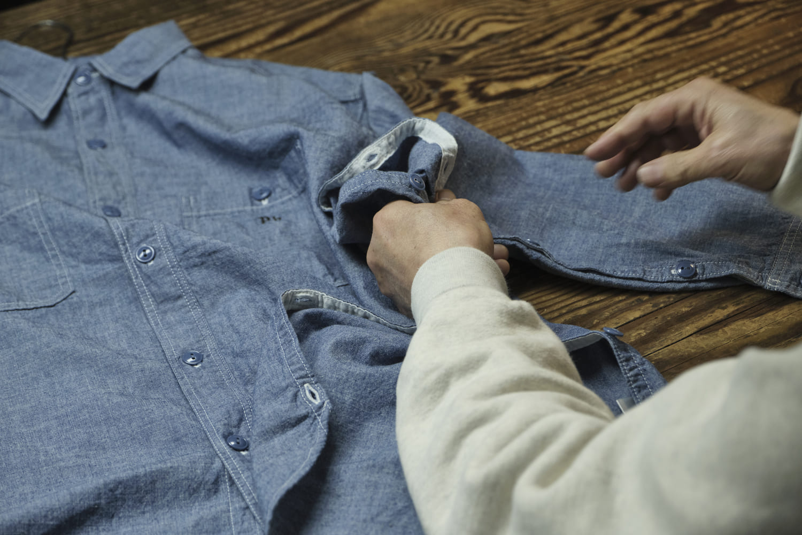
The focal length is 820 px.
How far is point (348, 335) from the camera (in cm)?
72.6
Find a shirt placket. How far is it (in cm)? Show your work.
Location: (99, 145)
Endpoints: (82, 65), (115, 216)
Size in the image = √((115 - 82)² + (216 - 65)²) = 155 px
Actual size ≈ 17.5 cm
Depth = focal length × actual size / size in the image = 820 × 17.5 / 155 = 92.6 cm
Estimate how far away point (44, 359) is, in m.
0.742
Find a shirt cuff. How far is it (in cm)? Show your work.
Location: (453, 276)
Endpoints: (412, 291), (495, 261)
Size in the image = √((495 - 412)² + (291 - 261)²) = 88 px
Actual size ≈ 6.9 cm
Depth = focal length × actual size / size in the image = 820 × 6.9 / 88 = 64.3 cm
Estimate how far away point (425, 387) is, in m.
0.578
